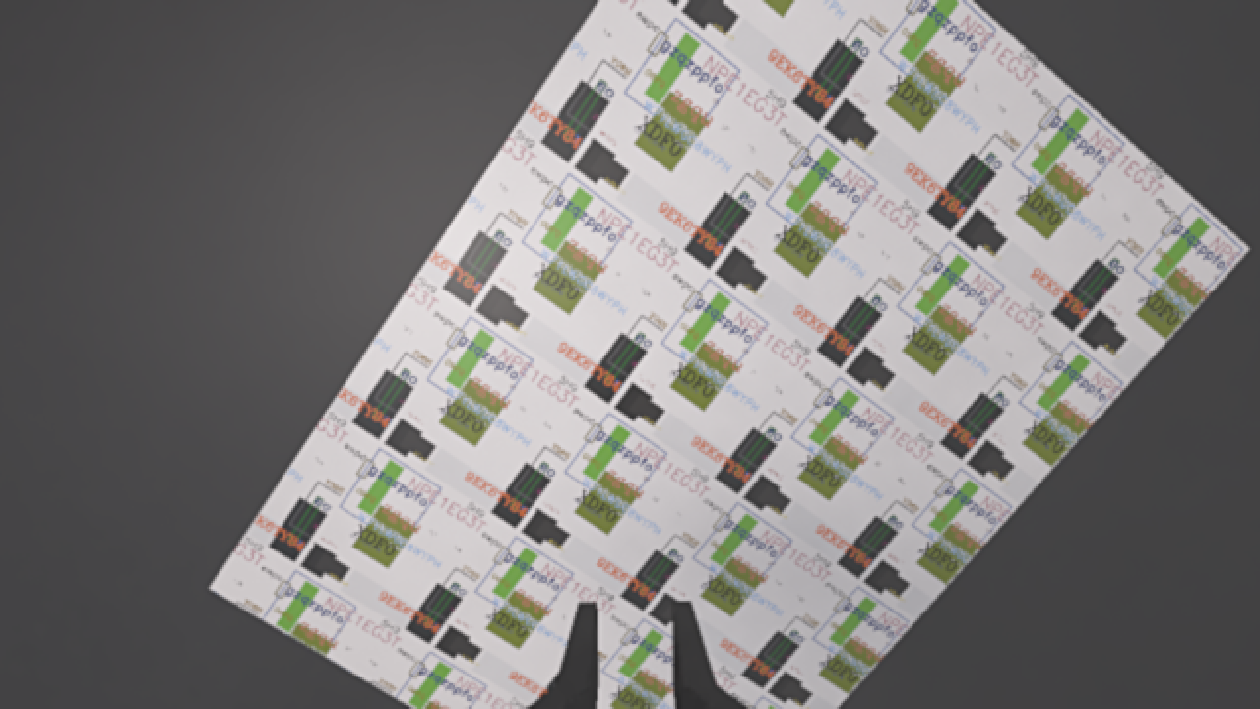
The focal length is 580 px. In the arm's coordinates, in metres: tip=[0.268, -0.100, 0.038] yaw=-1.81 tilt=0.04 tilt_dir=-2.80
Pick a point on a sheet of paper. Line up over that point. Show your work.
Sheet of paper: pixel (729, 359)
Going straight down, the gripper lands at: (629, 512)
Error right in the image ≈ 0.033 m
Error up in the image ≈ 0.053 m
Image right, in the arm's axes = (cos(yaw), sin(yaw)) = (cos(-1.81), sin(-1.81)) = (-0.237, -0.972)
Image up, in the arm's axes = (-sin(yaw), cos(yaw)) = (0.972, -0.237)
Move = error right · image right + error up · image up = 0.033 · (-0.237, -0.972) + 0.053 · (0.972, -0.237) = (0.044, -0.045) m
Target = tip + move = (0.268, -0.100) + (0.044, -0.045) = (0.312, -0.145) m
Distance to move = √(0.044² + (-0.045)²) = 0.063 m
Already lined up (within 0.02 m)? 0.063 ≥ 0.02, so no
